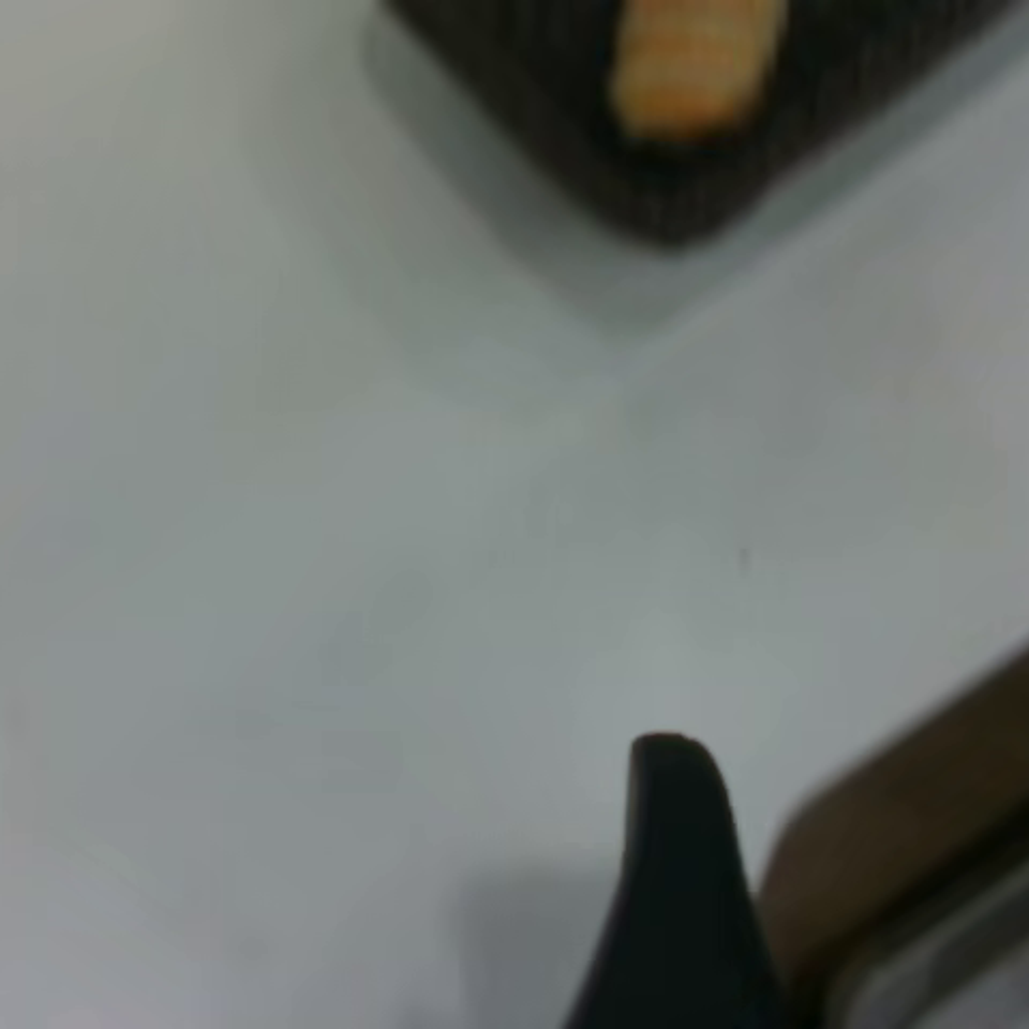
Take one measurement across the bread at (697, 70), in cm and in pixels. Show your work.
True size ≈ 5.5 cm
Opposite edges: (614, 70), (770, 70)
Size in pixels = 770 - 614 = 156 px
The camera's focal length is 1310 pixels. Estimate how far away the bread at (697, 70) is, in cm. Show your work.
Depth = focal length * true size / size in pixels = 1310 * 5.5 / 156 = 46.2 cm
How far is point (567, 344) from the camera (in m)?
0.532
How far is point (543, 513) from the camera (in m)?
0.519
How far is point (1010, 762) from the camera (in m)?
1.178
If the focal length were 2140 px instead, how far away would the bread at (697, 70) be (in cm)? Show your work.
Depth = focal length * true size / size in pixels = 2140 * 5.5 / 156 = 75.4 cm
